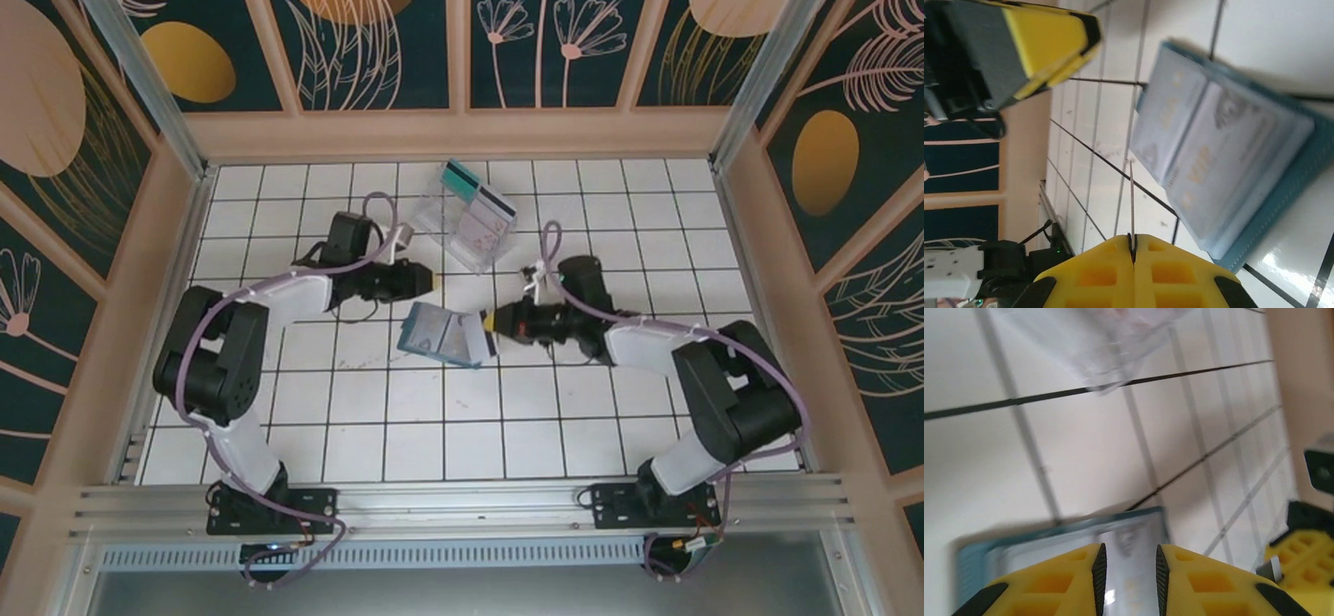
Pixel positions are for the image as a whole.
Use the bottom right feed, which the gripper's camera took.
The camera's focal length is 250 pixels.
> Find: distance between gripper tips and the card holder seen at <1071, 535>. Round it.
about 8 cm
